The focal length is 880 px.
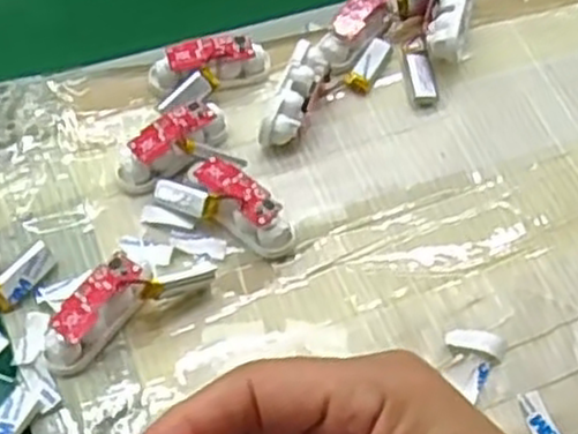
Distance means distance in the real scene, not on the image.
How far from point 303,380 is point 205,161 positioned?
179 mm

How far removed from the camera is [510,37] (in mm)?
485

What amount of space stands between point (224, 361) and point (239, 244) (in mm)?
59

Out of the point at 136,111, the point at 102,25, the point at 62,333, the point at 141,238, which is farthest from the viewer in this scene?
the point at 102,25

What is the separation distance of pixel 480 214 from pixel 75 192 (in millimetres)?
195

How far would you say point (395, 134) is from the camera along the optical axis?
449 mm

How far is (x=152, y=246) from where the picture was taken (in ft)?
1.31

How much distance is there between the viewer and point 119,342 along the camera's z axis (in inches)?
14.89

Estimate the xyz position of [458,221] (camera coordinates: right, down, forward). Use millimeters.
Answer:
(81, 2, 423)

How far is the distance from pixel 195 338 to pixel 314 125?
0.13 meters

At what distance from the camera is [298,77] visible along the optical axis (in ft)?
1.44

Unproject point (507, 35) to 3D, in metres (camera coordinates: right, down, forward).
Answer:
(0.119, -0.100, 0.486)

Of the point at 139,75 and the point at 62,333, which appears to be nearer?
the point at 62,333

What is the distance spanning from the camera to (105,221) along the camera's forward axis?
410 millimetres

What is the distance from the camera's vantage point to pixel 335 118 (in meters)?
0.45

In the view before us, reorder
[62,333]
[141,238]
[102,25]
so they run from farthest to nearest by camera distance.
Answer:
1. [102,25]
2. [141,238]
3. [62,333]

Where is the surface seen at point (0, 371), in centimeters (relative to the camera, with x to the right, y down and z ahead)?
(-12.2, 6.5, 36.8)

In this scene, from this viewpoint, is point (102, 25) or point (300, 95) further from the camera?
point (102, 25)

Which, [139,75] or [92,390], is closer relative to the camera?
[92,390]

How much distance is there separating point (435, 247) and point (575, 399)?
89 mm

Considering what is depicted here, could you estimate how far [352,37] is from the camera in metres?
0.46

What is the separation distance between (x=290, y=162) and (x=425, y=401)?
0.689 ft

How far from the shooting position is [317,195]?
1.391 ft
